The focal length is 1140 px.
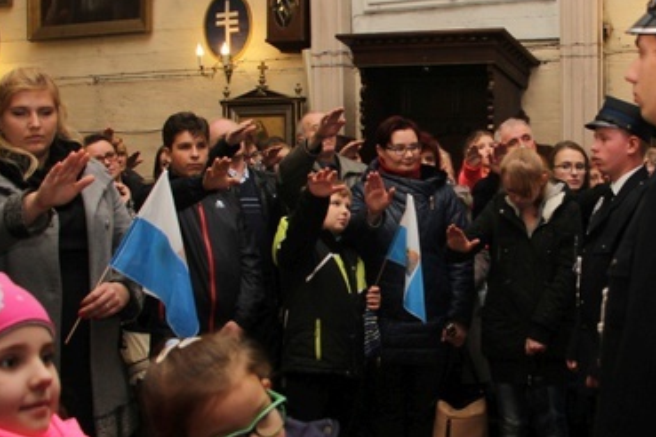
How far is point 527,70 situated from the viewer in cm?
988

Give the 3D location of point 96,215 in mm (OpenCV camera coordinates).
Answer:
(-721, -8, 3691)

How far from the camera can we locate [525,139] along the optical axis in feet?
20.0

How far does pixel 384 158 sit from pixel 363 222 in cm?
38

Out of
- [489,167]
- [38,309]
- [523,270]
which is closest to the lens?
[38,309]

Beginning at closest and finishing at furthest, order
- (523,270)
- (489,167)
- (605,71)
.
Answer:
(523,270) < (489,167) < (605,71)

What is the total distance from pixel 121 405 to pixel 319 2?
7554 mm

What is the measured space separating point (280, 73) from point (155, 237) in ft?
24.9

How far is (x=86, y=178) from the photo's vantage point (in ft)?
10.7

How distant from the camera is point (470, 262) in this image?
527 centimetres

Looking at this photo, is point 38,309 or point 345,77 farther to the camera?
point 345,77

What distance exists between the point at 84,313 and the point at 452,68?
6.87 m

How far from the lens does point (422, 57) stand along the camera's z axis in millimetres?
9586

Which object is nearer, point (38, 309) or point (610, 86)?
point (38, 309)

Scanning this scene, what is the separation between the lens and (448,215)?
204 inches

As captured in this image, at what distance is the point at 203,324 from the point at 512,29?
6.21 metres

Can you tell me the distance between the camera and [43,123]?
360cm

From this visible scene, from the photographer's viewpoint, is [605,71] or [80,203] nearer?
[80,203]

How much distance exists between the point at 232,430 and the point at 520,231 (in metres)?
3.42

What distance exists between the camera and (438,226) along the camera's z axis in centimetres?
517

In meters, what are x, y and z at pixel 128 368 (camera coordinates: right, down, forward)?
(-0.63, 0.48, 3.74)

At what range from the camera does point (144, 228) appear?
3806 millimetres

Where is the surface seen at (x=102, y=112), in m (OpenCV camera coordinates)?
(-2.41, -1.14, 12.66)
